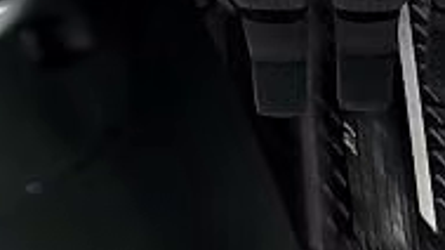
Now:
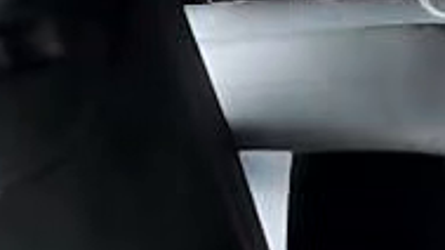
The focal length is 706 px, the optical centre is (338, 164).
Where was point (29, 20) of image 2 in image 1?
on the gripper
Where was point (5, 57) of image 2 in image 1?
on the gripper
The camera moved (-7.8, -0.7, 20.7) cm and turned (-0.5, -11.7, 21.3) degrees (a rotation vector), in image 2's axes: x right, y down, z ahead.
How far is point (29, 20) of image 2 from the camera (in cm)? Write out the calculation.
Match in image 1: it moves with the camera, so can't triangulate
Estimated depth ~ 4.6 cm
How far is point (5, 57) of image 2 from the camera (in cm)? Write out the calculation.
Match in image 1: it moves with the camera, so can't triangulate
Estimated depth ~ 4.5 cm
